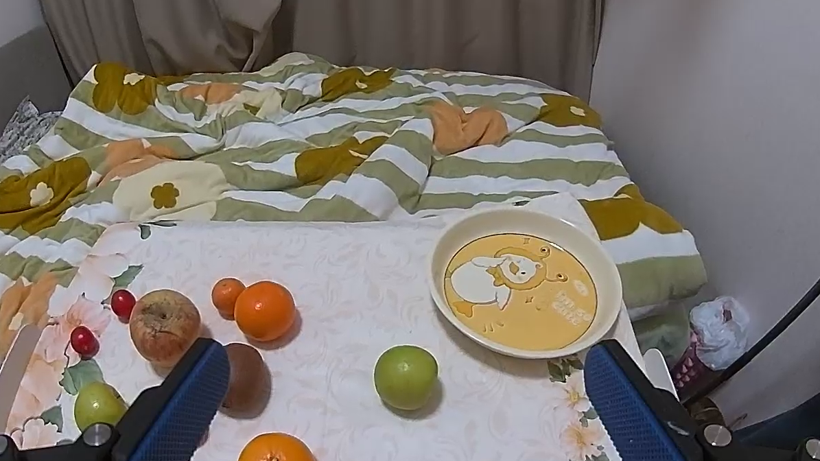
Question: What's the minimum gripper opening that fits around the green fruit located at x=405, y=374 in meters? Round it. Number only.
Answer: 0.05

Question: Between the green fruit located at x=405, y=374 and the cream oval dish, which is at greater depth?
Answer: cream oval dish

